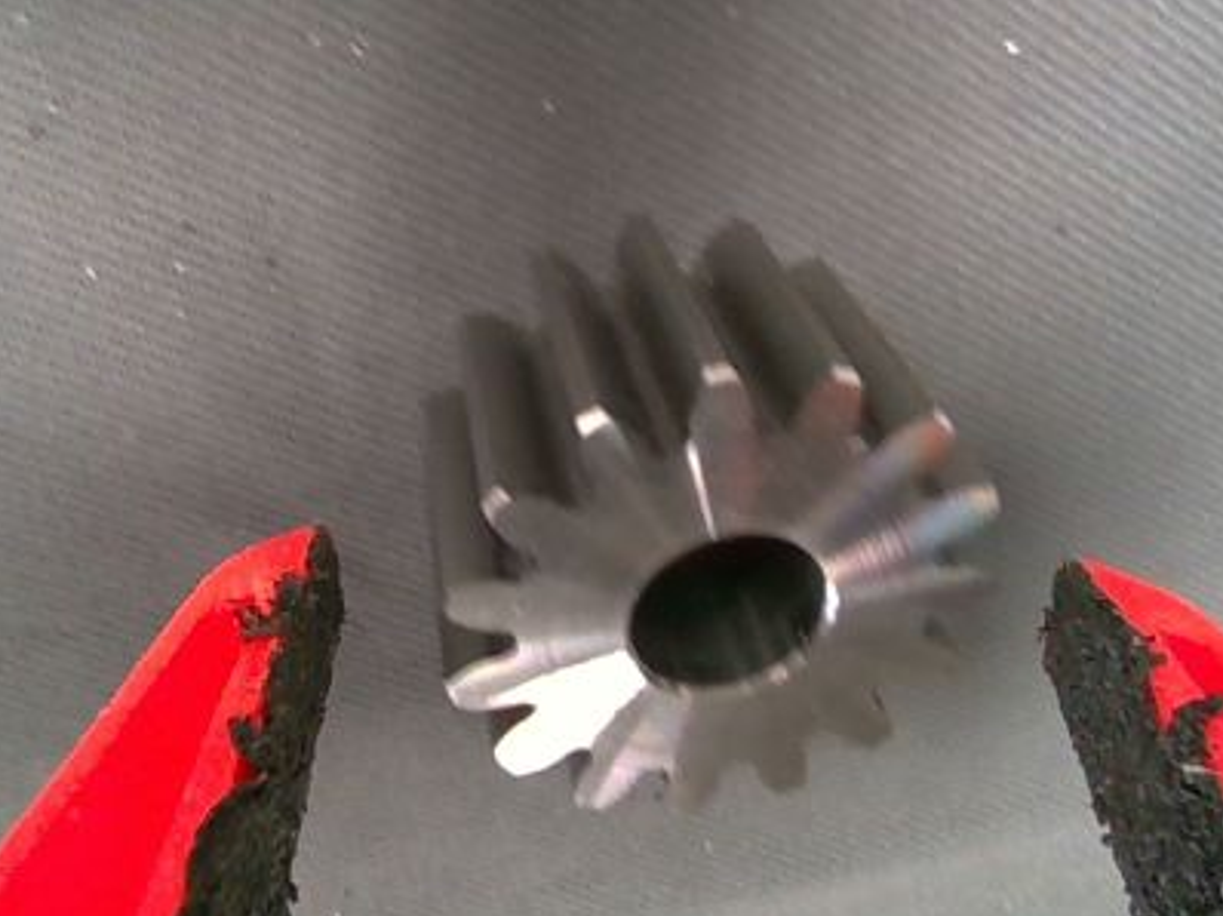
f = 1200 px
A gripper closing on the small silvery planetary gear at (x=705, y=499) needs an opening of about 4 cm.
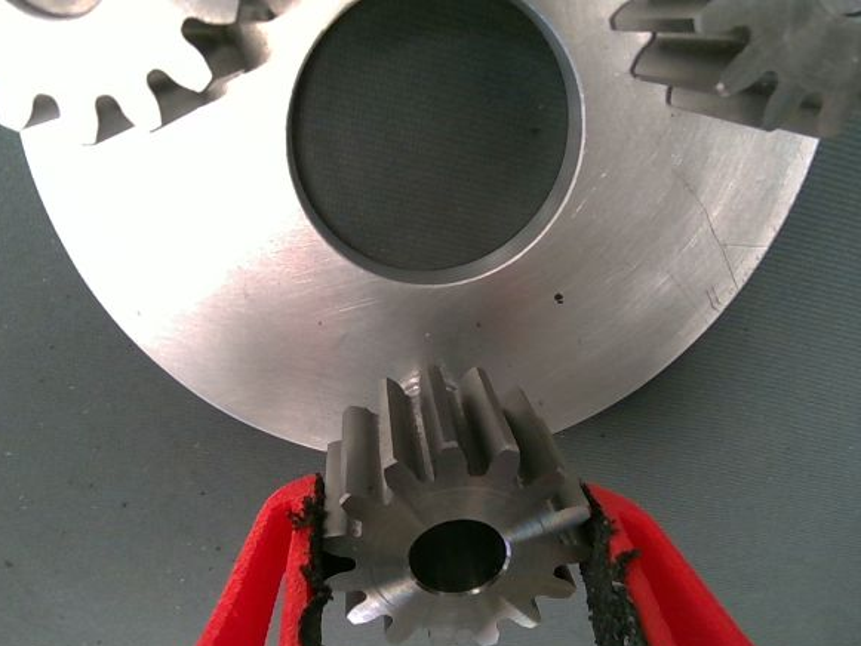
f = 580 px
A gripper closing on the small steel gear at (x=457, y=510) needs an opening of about 4 cm.
